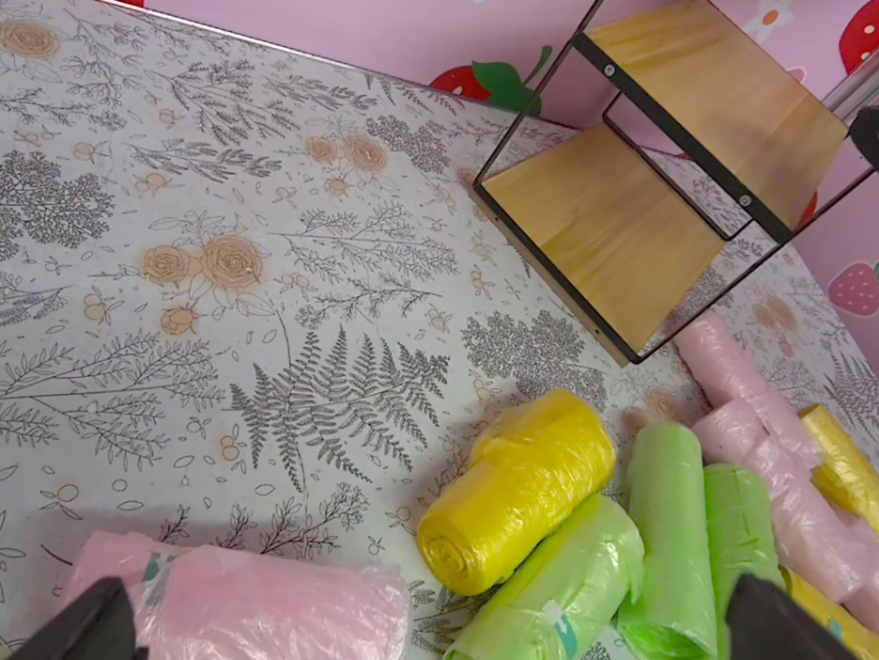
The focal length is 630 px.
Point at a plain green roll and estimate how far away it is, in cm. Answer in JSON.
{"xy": [537, 626], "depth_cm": 32.2}
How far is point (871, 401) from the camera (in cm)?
67.7
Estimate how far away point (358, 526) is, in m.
0.358
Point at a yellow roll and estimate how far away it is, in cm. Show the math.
Pixel: (544, 453)
Endpoints: (430, 568), (593, 411)
Span in pixels = sqrt((593 - 430)^2 + (568 - 411)^2) = 226 px
Actual span: about 14.0 cm
Distance = focal length * actual span / span in pixels = 630 * 14.0 / 226 = 39.0 cm
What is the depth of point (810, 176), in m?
0.479
